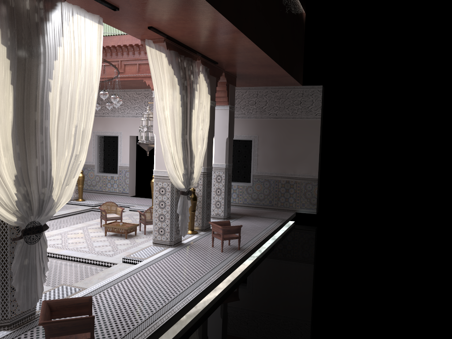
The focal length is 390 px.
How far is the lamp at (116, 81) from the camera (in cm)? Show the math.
Endpoints: (112, 64), (116, 107)
Actual size: about 43.3 cm
Size in pixels = sqrt((116 - 112)^2 + (107 - 64)^2) = 43 px
Distance = focal length * actual size / size in pixels = 390 * 43.3 / 43 = 392.7 cm
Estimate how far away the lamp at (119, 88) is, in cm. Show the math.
Endpoints: (119, 72), (117, 108)
Actual size: about 37.8 cm
Size in pixels = sqrt((119 - 117)^2 + (108 - 72)^2) = 36 px
Distance = focal length * actual size / size in pixels = 390 * 37.8 / 36 = 409.5 cm
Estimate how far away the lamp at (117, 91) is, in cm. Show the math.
Endpoints: (115, 79), (117, 108)
Actual size: about 32.5 cm
Size in pixels = sqrt((117 - 115)^2 + (108 - 79)^2) = 29 px
Distance = focal length * actual size / size in pixels = 390 * 32.5 / 29 = 437.1 cm
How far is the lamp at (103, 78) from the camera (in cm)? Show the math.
Endpoints: (102, 65), (106, 98)
Actual size: about 30.6 cm
Size in pixels = sqrt((106 - 102)^2 + (98 - 65)^2) = 33 px
Distance = focal length * actual size / size in pixels = 390 * 30.6 / 33 = 361.6 cm
